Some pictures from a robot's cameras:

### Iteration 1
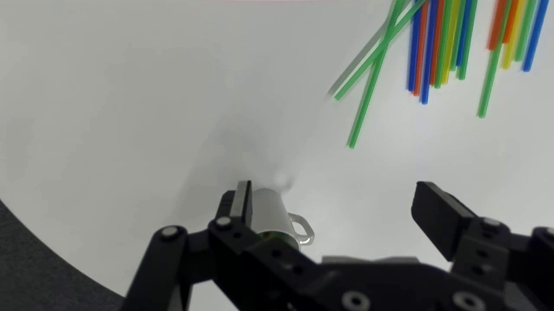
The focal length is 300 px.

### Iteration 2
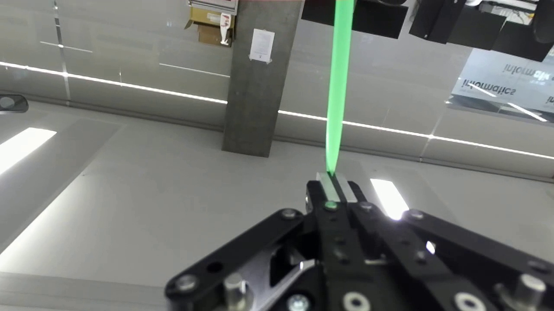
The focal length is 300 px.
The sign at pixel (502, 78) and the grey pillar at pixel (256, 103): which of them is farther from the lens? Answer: the sign
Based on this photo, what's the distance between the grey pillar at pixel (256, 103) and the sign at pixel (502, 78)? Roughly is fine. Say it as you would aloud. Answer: three hundred thirty-two centimetres
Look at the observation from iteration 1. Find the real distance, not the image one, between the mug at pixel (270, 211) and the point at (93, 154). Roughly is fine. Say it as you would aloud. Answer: twenty-seven centimetres
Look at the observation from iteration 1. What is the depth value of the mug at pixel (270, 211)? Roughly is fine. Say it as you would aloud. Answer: forty-three centimetres
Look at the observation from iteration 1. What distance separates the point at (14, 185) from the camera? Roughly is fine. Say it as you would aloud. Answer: forty-four centimetres
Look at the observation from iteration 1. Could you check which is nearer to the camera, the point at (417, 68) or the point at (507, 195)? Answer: the point at (417, 68)
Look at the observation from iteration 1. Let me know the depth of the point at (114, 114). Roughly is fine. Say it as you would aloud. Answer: forty centimetres
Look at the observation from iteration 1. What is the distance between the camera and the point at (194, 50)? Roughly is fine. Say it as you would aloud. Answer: thirty-seven centimetres
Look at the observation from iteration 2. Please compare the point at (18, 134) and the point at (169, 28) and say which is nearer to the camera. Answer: the point at (18, 134)
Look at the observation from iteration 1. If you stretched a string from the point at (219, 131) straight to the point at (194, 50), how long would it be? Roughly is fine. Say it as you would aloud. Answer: twelve centimetres
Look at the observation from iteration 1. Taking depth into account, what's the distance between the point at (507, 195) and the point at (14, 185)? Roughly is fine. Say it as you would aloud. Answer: eighty-three centimetres
